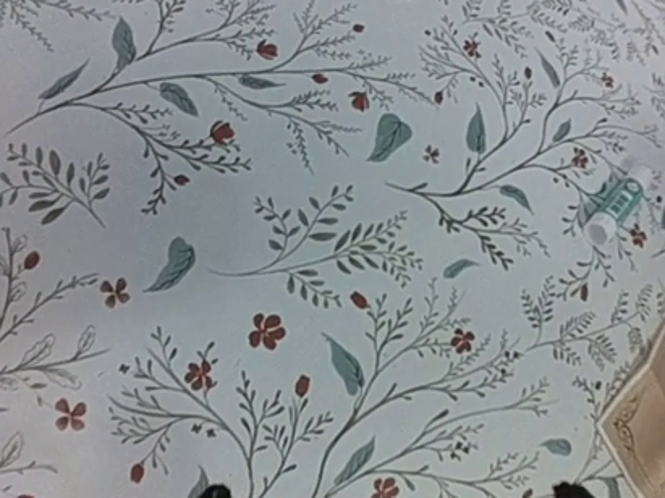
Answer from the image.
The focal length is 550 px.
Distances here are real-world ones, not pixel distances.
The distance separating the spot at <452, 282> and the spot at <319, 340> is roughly 8.0 centimetres.
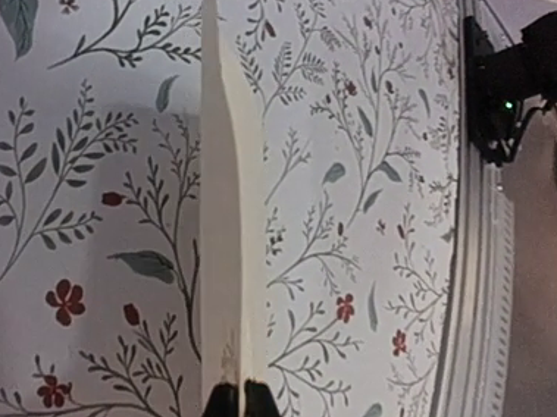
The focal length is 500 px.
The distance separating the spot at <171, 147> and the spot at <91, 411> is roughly 12.4 centimetres.
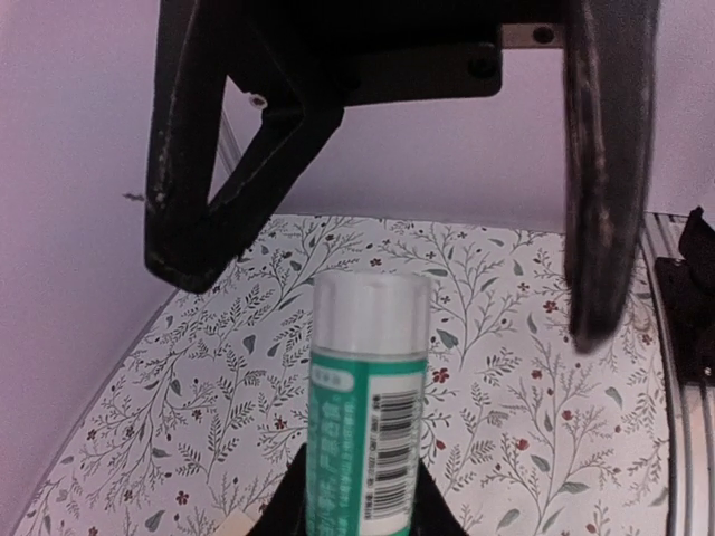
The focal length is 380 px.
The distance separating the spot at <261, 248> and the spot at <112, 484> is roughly 43.5 centimetres.
